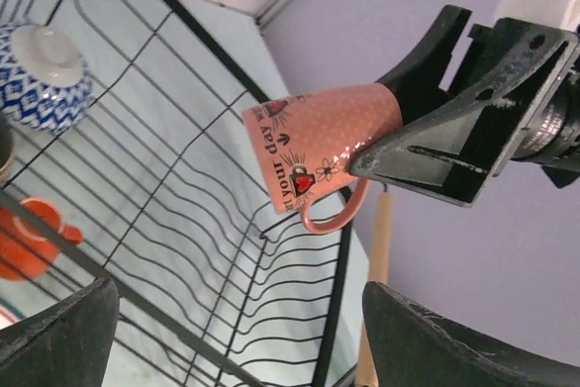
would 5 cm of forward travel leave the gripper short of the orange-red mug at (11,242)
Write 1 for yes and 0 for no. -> 1
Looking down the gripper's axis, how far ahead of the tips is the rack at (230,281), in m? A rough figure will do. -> 0.22 m forward.
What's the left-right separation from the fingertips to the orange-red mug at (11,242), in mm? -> Should be 175 mm left.
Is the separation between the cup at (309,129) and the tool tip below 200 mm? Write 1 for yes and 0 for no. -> 1
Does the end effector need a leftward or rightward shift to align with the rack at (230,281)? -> Left, no doubt.
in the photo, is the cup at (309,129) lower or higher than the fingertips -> The cup at (309,129) is higher in the photo.
